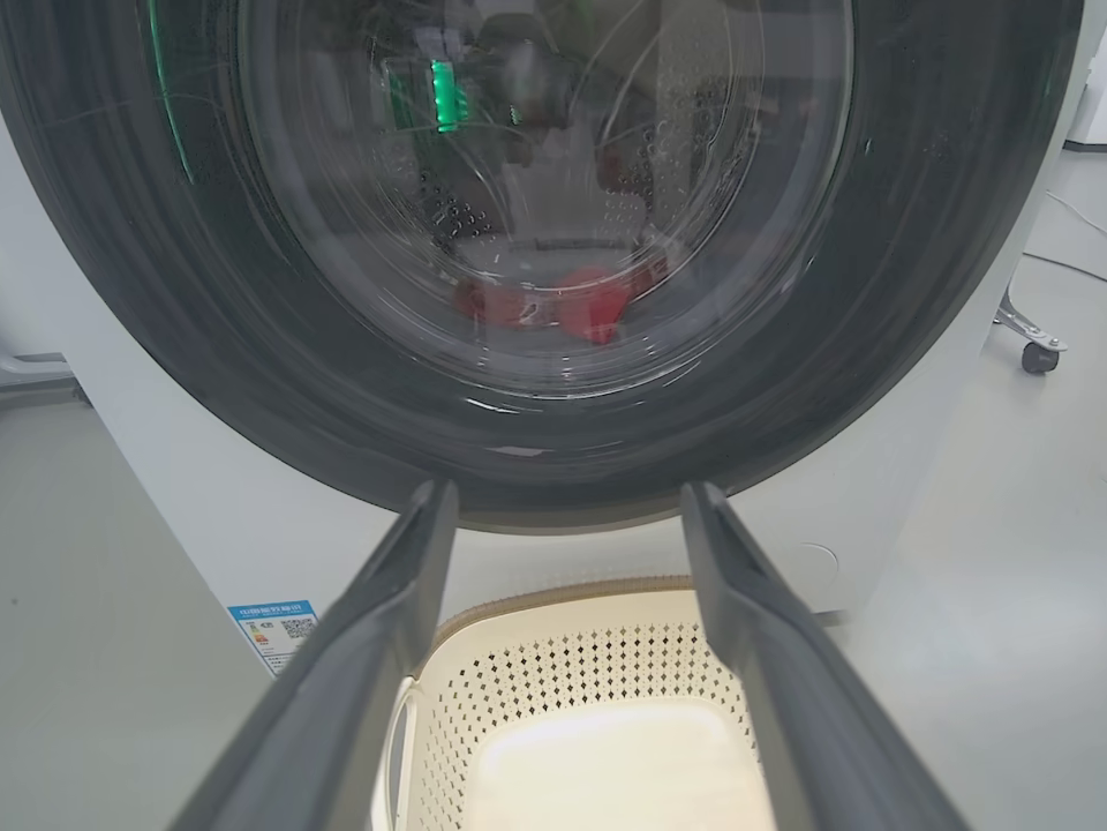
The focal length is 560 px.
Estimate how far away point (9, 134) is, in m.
0.225
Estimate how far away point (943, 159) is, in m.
0.269
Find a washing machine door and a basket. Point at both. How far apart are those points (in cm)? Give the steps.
Washing machine door: pixel (128, 299), depth ≈ 26.2 cm
Basket: pixel (580, 675), depth ≈ 48.3 cm
Gap in the image plane ≈ 34.3 cm
Depth gap = 48.3 - 26.2 = 22.1 cm
Straight-line distance = √(gap in the image plane² + depth gap²) = √(34.3² + 22.1²) = 40.8 cm
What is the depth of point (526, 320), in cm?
40.6
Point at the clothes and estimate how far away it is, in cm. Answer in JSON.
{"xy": [586, 306], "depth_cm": 39.6}
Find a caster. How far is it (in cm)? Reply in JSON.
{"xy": [1034, 352], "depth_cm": 95.6}
